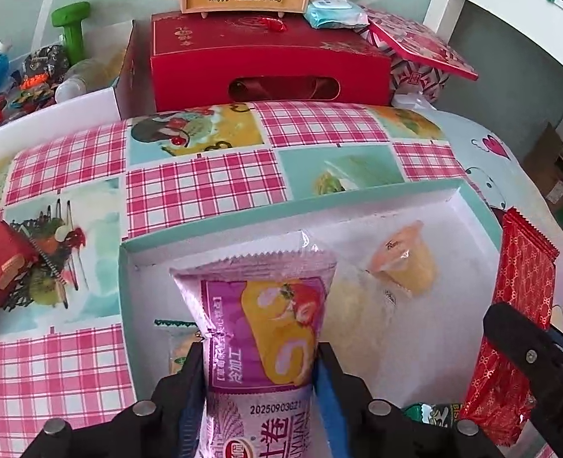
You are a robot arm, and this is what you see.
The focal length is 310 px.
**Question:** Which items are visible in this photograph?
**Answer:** The photograph shows a purple snack packet, other small wrapped items, a shallow white box with a green rim, a red box, a shiny red packet, black gripper parts and a patterned tablecloth.

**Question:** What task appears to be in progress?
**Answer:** A gripper appears to be handling a purple snack packet at a shallow box that contains other wrapped items.

**Question:** From where the camera is, is point (444, 180) the more distant one compared to point (327, 110)?
**Answer:** no

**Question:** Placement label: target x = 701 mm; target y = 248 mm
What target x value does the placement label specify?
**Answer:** 701 mm

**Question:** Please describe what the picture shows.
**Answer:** The picture shows a purple snack packet between black gripper jaws over a white box with a green rim, on a table covered with a pink checked and food-patterned cloth.

**Question:** How far back from the lens is the white tray at (449, 202)? Answer in a sentence.
**Answer:** The depth is 26.7 cm.

**Question:** Has point (78, 134) got more than 20 cm of space between it and the camera?
**Answer:** yes

**Question:** Depth order question: does point (219, 221) come after point (301, 182) going away from the camera?
**Answer:** no

